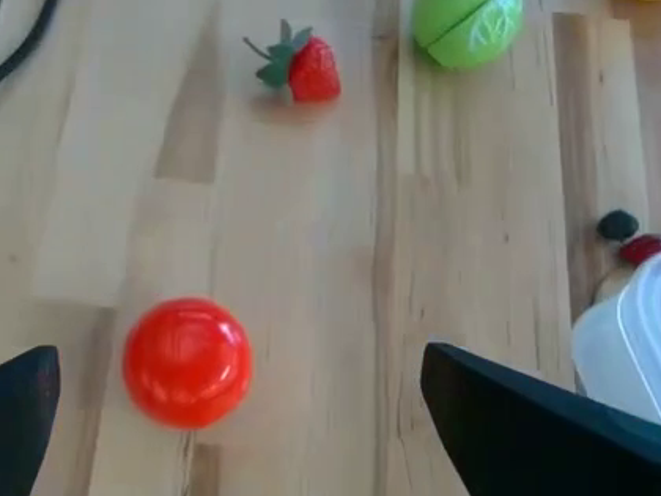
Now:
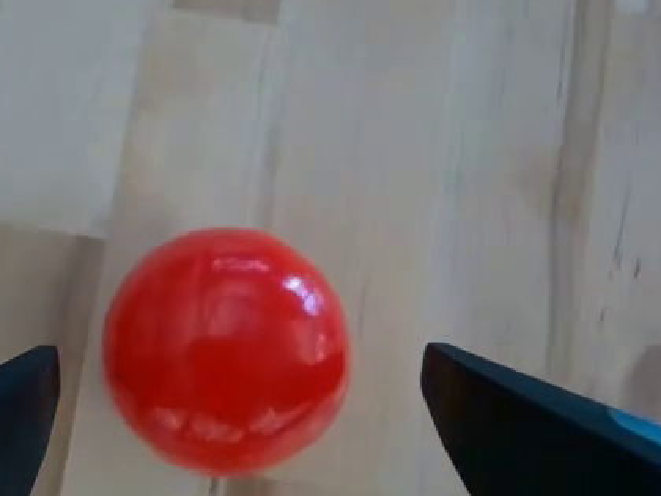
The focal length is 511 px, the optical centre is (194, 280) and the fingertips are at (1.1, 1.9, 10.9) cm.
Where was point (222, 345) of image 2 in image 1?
[184, 360]
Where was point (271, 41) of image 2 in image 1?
[210, 193]
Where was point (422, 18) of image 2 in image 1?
[293, 177]
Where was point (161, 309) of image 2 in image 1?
[152, 342]
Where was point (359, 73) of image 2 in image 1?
[261, 209]
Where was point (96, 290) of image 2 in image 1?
[112, 337]
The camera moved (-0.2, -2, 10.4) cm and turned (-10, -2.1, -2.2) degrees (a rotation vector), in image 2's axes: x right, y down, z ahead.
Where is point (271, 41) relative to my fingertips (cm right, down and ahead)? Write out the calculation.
Match in image 1: (210, 193)
Lens distortion: small
With the camera's turn undone = (210, 193) rotated by (10, 2.1, 2.2) degrees = (235, 98)
Parallax in y = 98 - 41 = 57 px
Pixels from centre = 98 - 280 = -182 px
Depth = (focal length × move down - pixels from centre × move ahead) / parallax = (511 × (-2) - (-182) × 10.4) / 57 = (-1022 - (-1892.8)) / 57 = 870.8 / 57 = 15.3 cm
Right of the camera = (x - centre x) × depth / focal length = (271 - 194) × 15.3 / 511 = 2.3 cm
Down from the camera = (y - centre y) × depth / focal length = (41 - 280) × 15.3 / 511 = -7.2 cm
From the fingertips = (right, down, depth) - fingertips = (2.3, -7.2, 15.3) - (1.1, 1.9, 10.9) = (1.2, -9.1, 4.4) cm
Would closing now pinch that exact spot? no
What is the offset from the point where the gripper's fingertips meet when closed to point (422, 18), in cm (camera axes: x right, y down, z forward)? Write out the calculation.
Match in image 1: (293, 177)
Lens distortion: small
With the camera's turn undone = (293, 177) rotated by (10, 2.1, 2.2) degrees = (324, 83)
Parallax in x = 324 - 422 = -98 px
Pixels from centre = 324 - 194 = 130 px
Depth = (focal length × move right - pixels from centre × move ahead) / parallax = (511 × (-0.2) - 130 × 10.4) / (-98) = (-102.2 - 1352) / (-98) = -1454.2 / (-98) = 14.8 cm
Right of the camera = (x - centre x) × depth / focal length = (422 - 194) × 14.8 / 511 = 6.6 cm
Down from the camera = (y - centre y) × depth / focal length = (18 - 280) × 14.8 / 511 = -7.6 cm
From the fingertips = (right, down, depth) - fingertips = (6.6, -7.6, 14.8) - (1.1, 1.9, 10.9) = (5.5, -9.5, 3.9) cm
Would closing now pinch that exact spot? no
